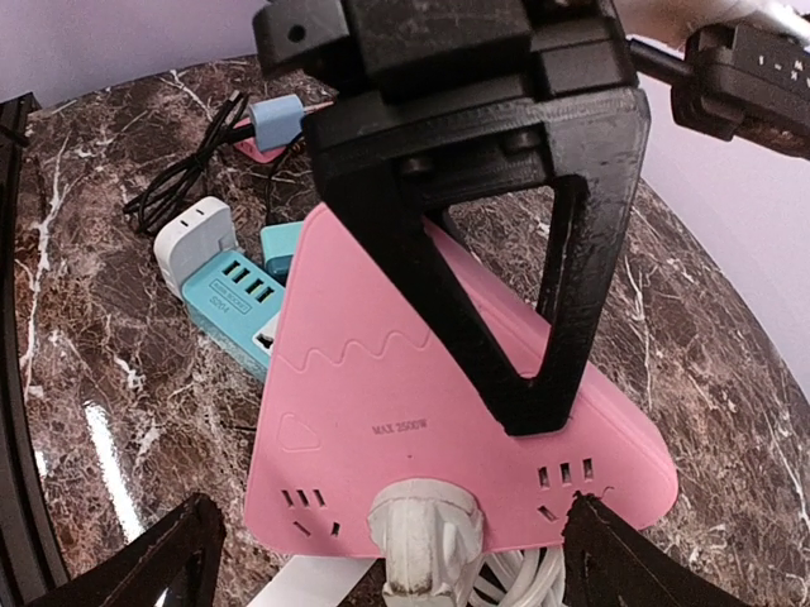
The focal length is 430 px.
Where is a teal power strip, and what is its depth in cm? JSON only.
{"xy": [232, 297], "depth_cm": 25.5}
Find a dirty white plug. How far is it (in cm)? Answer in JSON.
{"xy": [425, 524], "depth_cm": 10.2}
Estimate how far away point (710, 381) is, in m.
0.345
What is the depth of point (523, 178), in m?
0.078
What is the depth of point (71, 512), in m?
0.187
